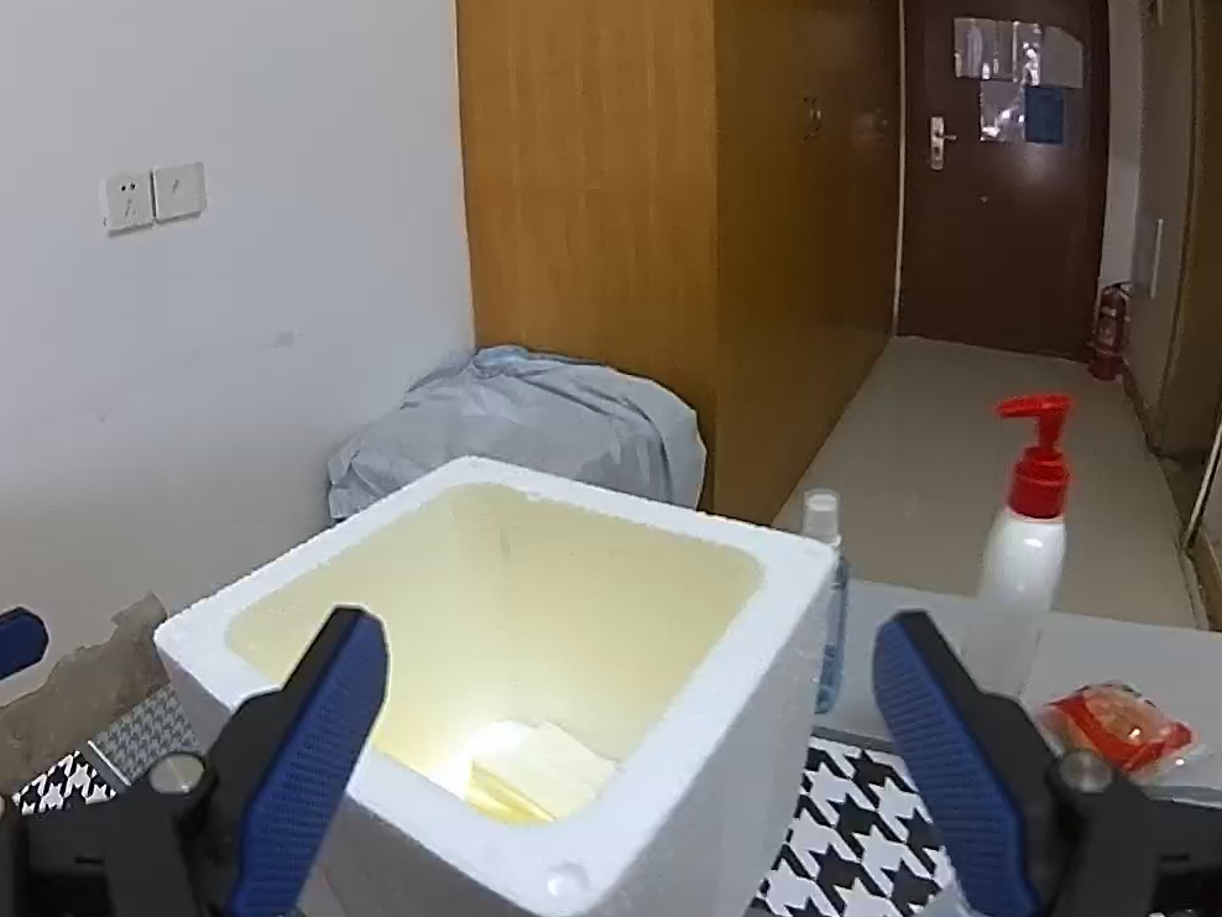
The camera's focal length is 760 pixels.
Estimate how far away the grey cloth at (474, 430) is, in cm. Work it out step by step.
True size ≈ 66.8 cm
Edge pixels: (352, 435), (696, 422)
Size in the image = √((696 - 352)² + (435 - 422)²) = 344 px
Depth = focal length · true size / size in the image = 760 · 66.8 / 344 = 147.6 cm
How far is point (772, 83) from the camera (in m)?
1.564
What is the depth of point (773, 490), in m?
2.016
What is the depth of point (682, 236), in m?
1.418
